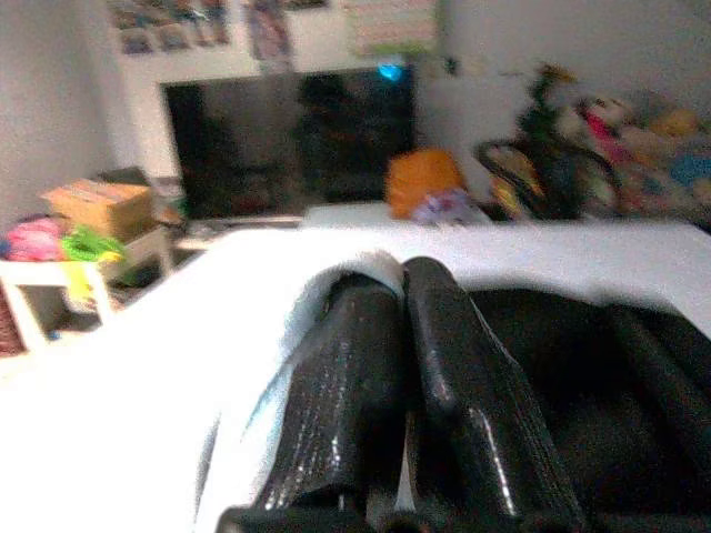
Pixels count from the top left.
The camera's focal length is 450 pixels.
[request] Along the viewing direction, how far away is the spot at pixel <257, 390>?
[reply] 74 mm
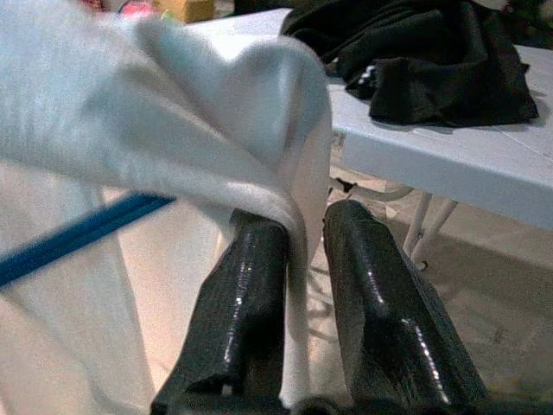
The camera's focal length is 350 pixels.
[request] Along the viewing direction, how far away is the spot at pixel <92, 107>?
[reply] 81 mm
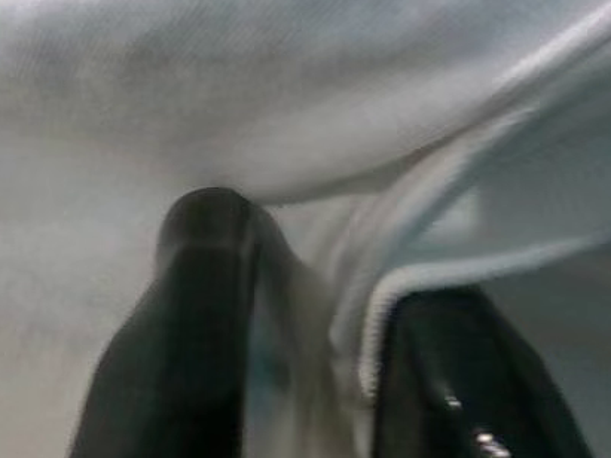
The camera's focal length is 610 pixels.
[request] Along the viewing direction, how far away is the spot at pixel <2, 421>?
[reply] 116 mm
